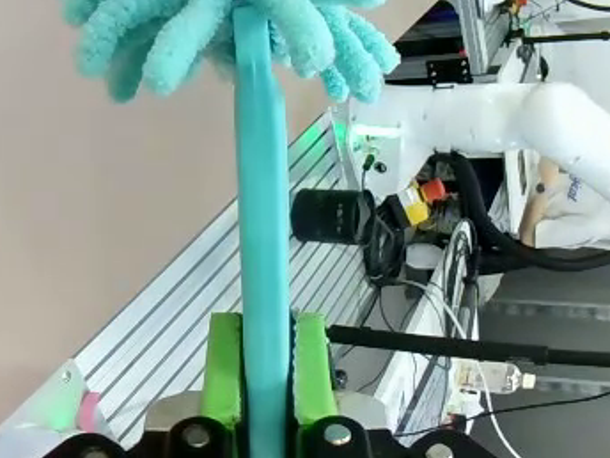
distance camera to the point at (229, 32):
121 millimetres
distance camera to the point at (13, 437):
494 millimetres
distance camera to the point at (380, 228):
1177 millimetres
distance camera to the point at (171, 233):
477 millimetres
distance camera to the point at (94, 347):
598 millimetres
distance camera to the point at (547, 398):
3094 millimetres
